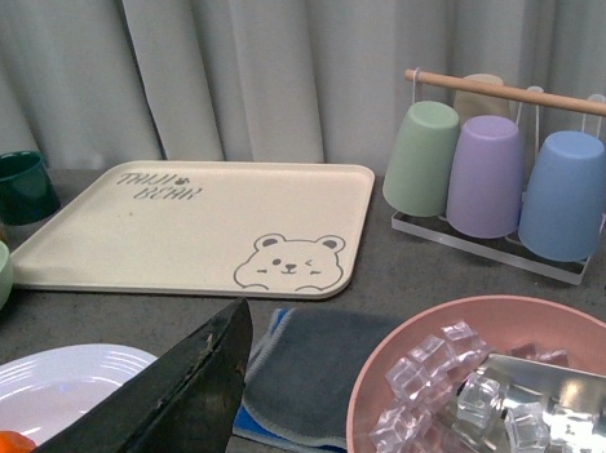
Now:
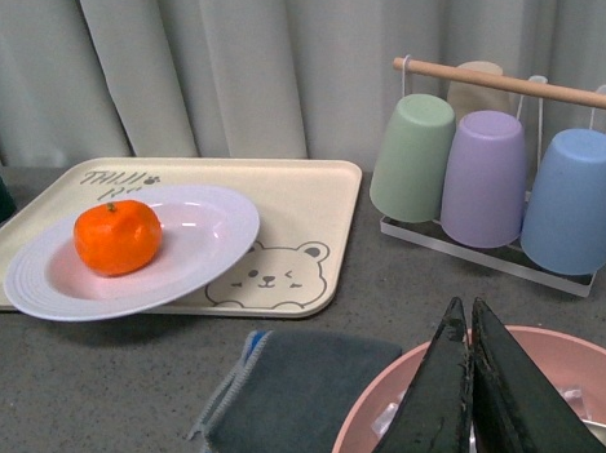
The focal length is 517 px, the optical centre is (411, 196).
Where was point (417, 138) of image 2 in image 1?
[426, 140]
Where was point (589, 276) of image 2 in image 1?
[581, 265]
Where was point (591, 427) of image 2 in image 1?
[572, 374]
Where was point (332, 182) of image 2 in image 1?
[347, 184]
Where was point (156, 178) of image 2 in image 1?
[186, 179]
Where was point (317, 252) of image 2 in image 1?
[334, 244]
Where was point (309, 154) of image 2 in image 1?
[326, 157]
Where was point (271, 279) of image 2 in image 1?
[293, 267]
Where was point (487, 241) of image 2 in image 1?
[488, 232]
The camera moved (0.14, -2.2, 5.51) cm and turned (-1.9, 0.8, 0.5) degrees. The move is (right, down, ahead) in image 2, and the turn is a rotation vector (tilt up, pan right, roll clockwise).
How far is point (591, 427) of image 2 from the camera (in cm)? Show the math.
In image 1: (572, 374)
Lens distortion: small
Corrected for the turn = (572, 374) rotated by (1.9, -0.8, -0.5) degrees = (564, 353)
Parallax in y = 353 - 427 = -74 px
Pixels from centre = 353 - 196 = 157 px
Depth = (focal length × move down - pixels from centre × move ahead) / parallax = (517 × (-2.2) - 157 × 5.51) / (-74) = (-1137.4 - 865.07) / (-74) = -2002.47 / (-74) = 27.1 cm
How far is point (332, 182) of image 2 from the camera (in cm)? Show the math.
In image 1: (347, 184)
Lens distortion: small
Corrected for the turn = (347, 184) rotated by (1.9, -0.8, -0.5) degrees = (339, 167)
Parallax in y = 167 - 182 = -15 px
Pixels from centre = 167 - 196 = -29 px
Depth = (focal length × move down - pixels from centre × move ahead) / parallax = (517 × (-2.2) - (-29) × 5.51) / (-15) = (-1137.4 - (-159.79)) / (-15) = -977.61 / (-15) = 65.2 cm
